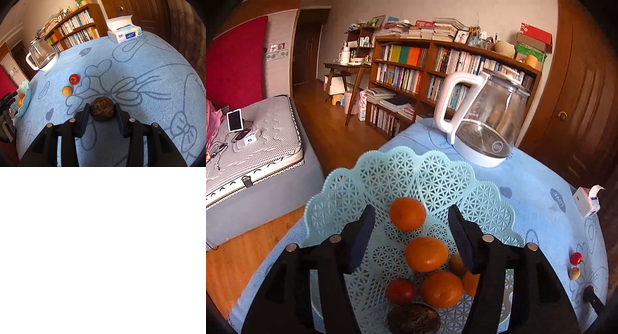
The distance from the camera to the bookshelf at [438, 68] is 108.0 cm.
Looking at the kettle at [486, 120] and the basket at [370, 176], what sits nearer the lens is the basket.
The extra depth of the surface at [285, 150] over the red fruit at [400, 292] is 60.2 cm.
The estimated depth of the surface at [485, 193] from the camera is 17.9 cm.
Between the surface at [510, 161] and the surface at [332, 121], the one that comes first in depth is the surface at [510, 161].
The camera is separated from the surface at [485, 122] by 26.3 cm.
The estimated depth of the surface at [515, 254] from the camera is 6.0 cm.
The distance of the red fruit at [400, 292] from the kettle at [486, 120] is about 29.1 cm.
